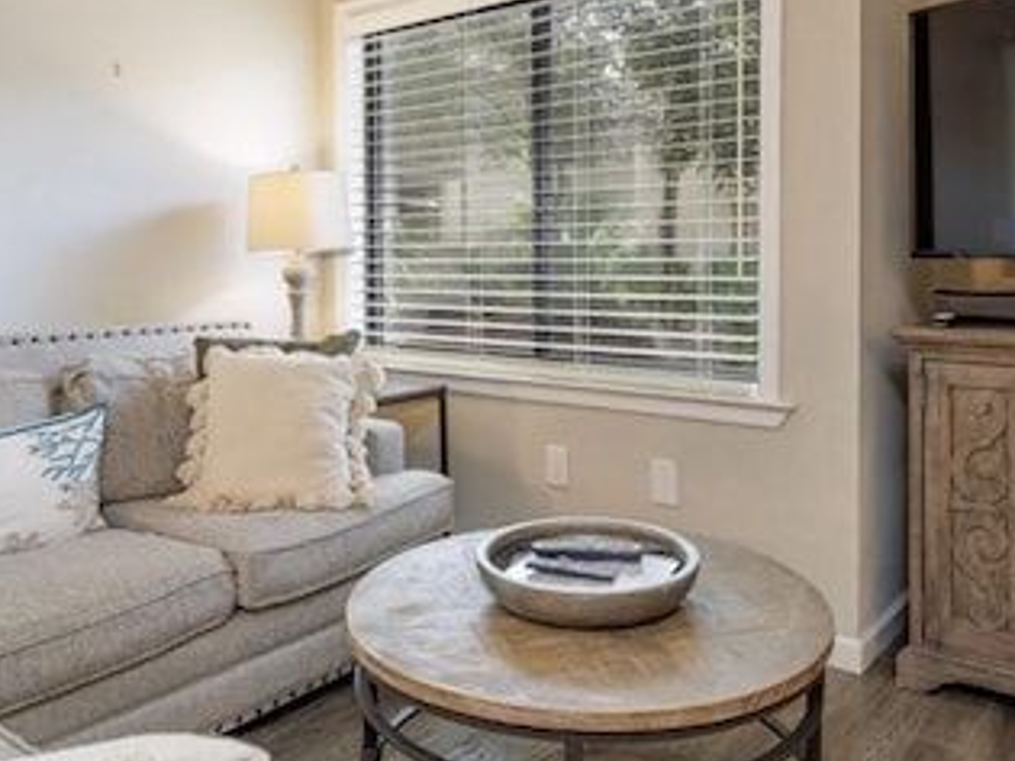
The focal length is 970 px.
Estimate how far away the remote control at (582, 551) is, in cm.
195.7
